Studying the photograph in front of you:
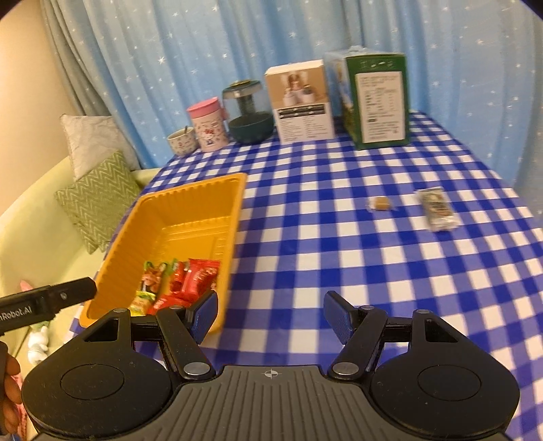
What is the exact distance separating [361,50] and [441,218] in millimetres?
397

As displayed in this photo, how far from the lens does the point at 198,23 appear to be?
650 mm

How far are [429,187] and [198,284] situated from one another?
39.0 cm

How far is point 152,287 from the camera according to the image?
12.82 inches

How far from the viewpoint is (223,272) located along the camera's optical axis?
0.260 meters

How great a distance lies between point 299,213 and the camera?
39.7 centimetres

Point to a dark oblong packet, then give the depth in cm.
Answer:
[438, 210], 30.2 cm

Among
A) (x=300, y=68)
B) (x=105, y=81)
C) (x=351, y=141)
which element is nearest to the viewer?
(x=300, y=68)

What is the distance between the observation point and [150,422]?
3.7cm

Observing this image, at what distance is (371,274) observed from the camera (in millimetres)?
287

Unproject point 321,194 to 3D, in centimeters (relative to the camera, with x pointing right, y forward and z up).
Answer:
(8.5, 41.6, 6.8)

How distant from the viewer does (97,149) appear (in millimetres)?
1035

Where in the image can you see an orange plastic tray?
(190,207)

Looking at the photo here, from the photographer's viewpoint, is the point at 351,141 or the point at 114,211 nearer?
the point at 351,141

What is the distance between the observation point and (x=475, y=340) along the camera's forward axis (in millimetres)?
186

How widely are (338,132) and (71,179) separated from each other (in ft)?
4.141

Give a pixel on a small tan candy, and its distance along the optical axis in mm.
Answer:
[381, 204], 354 mm

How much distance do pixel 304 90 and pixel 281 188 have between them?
0.247m

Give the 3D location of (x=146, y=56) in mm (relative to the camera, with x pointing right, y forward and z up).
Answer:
(-543, 803, 775)

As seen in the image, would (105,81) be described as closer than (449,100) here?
No
